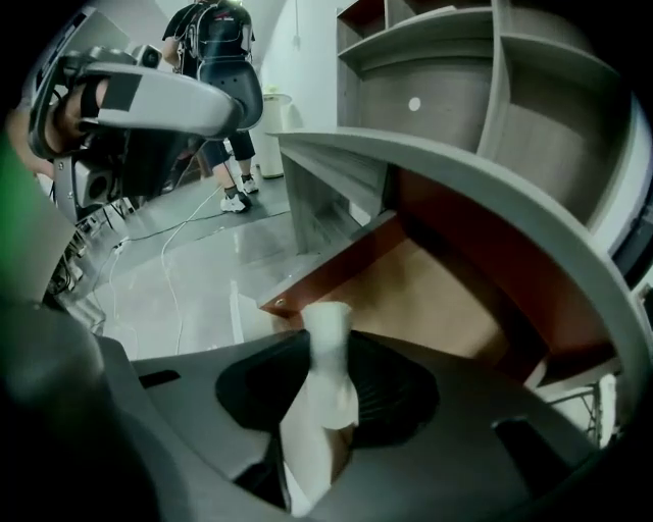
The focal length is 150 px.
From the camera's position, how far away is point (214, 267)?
2.573ft

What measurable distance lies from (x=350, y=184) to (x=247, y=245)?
0.814m

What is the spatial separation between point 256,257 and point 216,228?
0.961 ft

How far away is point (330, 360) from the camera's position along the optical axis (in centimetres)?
9.4

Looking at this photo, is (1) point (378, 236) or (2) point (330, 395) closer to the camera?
(2) point (330, 395)

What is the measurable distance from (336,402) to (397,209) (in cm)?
18.0

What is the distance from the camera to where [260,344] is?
7.1 cm

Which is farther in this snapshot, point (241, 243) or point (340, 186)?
point (241, 243)

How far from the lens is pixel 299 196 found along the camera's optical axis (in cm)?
74.2

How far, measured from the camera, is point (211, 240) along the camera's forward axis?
71.5 cm

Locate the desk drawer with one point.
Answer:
[429,296]

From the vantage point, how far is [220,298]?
0.699 metres

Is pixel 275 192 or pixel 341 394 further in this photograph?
pixel 275 192

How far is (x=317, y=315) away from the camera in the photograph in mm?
99

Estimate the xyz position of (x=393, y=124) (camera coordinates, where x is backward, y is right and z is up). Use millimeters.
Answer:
(-452, 251, 513)

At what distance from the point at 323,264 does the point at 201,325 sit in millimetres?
816

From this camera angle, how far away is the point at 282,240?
933 millimetres

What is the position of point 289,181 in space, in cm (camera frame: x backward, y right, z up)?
(-68.0, -18.2, 36.8)
